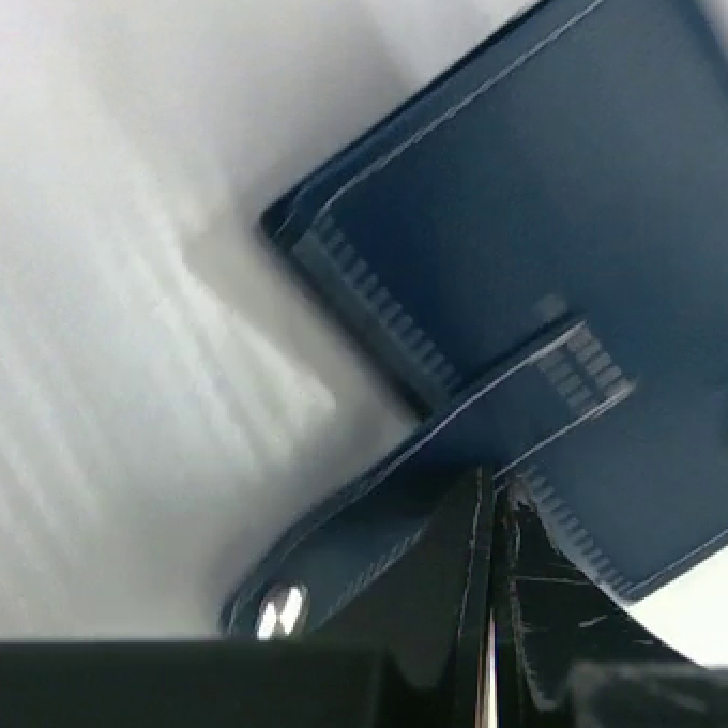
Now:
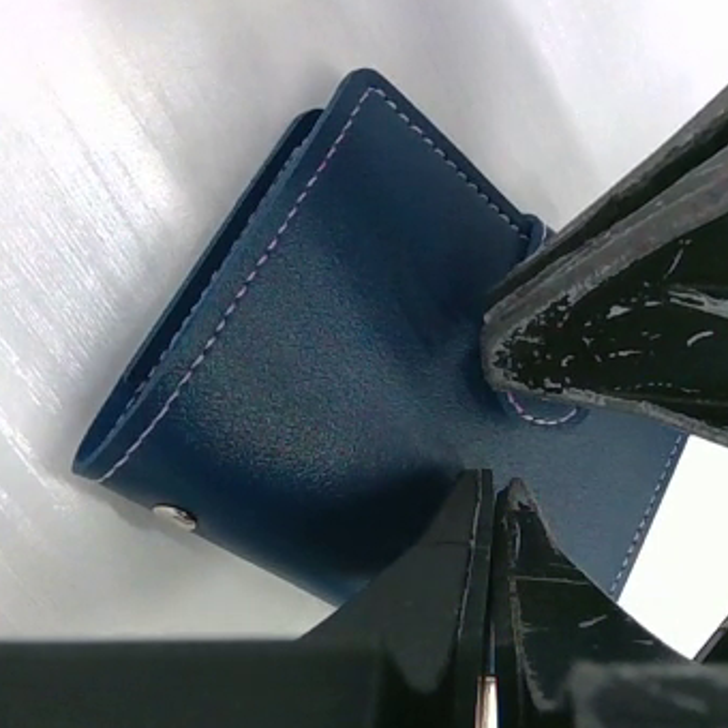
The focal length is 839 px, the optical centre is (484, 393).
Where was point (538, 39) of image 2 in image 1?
hidden
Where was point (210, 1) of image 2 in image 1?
[417, 0]
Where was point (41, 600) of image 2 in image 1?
[243, 476]
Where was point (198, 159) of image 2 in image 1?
hidden
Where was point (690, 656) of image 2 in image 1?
out of view
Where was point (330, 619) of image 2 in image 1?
on the gripper
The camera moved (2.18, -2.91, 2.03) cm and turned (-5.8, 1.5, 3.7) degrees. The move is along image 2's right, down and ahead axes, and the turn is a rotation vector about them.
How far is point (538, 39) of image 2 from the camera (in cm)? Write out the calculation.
In image 1: hidden, so can't triangulate
Estimated depth ≈ 17.5 cm
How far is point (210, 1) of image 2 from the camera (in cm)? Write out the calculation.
In image 1: (417, 0)
Lens distortion: small
With the camera's turn undone = (417, 0) rotated by (5.8, -1.5, -3.7) degrees = (361, -104)
Parallax in x = 361 - 210 = 151 px
Pixels from centre = 361 - 484 = -123 px
Depth = (focal length · move right - pixels from centre · move ahead) / parallax = (839 · 2.18 - (-123) · 2.03) / 151 = (1829.02 - (-249.69)) / 151 = 2078.71 / 151 = 13.8 cm
